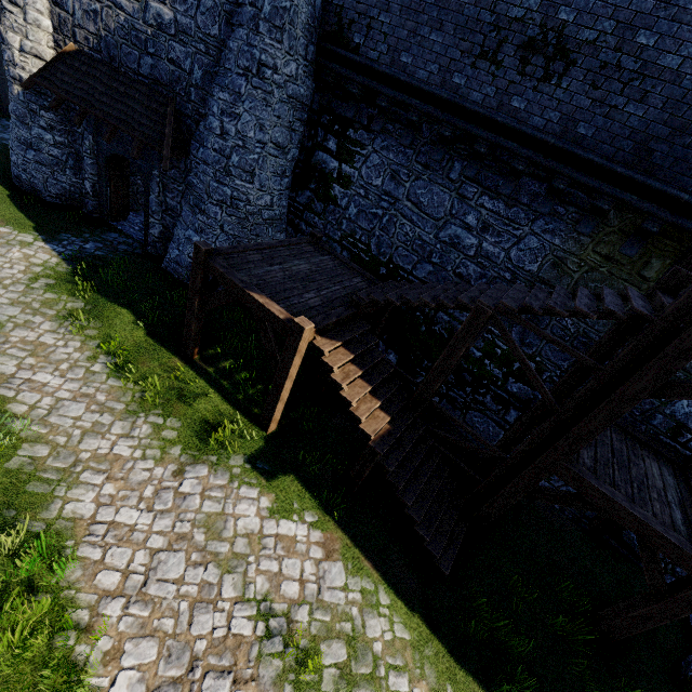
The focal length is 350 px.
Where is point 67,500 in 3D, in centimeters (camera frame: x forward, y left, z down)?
(580, 467, 258)

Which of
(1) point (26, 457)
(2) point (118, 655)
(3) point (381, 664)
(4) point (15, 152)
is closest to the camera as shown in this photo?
(2) point (118, 655)

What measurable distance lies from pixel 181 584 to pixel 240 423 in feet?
10.5

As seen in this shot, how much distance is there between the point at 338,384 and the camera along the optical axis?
22.3ft

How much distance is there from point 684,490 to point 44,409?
13274 mm

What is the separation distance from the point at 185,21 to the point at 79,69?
4.34 meters

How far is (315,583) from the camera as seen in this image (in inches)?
239

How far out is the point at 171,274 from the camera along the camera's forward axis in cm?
1173

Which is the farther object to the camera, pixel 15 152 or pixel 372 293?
pixel 15 152

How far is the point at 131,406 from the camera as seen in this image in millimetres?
7754

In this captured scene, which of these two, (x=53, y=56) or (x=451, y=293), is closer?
(x=451, y=293)

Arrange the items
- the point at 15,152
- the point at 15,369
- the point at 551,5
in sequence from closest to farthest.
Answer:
the point at 551,5 → the point at 15,369 → the point at 15,152

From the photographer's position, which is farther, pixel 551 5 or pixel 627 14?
pixel 551 5

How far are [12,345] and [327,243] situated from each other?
8837mm

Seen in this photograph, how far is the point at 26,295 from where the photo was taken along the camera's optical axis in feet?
30.7

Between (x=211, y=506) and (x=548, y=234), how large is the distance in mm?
9563

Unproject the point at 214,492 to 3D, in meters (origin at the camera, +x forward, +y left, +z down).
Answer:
(6.68, 2.53, 2.83)

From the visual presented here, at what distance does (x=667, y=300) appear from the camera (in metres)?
5.64

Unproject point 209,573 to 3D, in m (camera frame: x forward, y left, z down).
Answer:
(5.71, 2.26, 3.75)

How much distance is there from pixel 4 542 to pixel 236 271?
555cm

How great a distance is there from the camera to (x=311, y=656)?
5273mm

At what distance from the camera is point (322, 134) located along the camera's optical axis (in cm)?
1082

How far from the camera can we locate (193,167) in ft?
34.7
